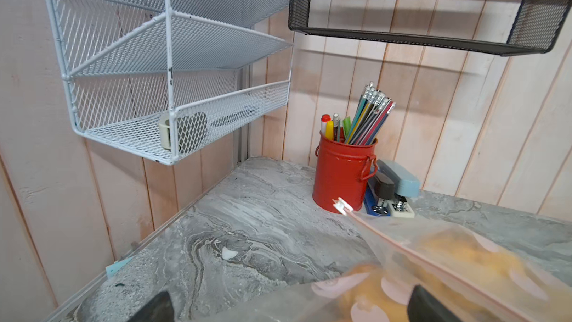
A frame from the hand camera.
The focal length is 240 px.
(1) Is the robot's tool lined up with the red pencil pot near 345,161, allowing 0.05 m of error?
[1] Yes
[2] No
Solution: [2]
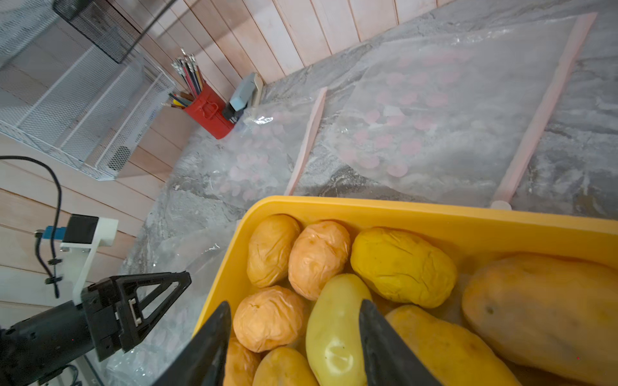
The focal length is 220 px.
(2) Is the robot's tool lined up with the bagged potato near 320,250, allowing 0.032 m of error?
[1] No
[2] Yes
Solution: [1]
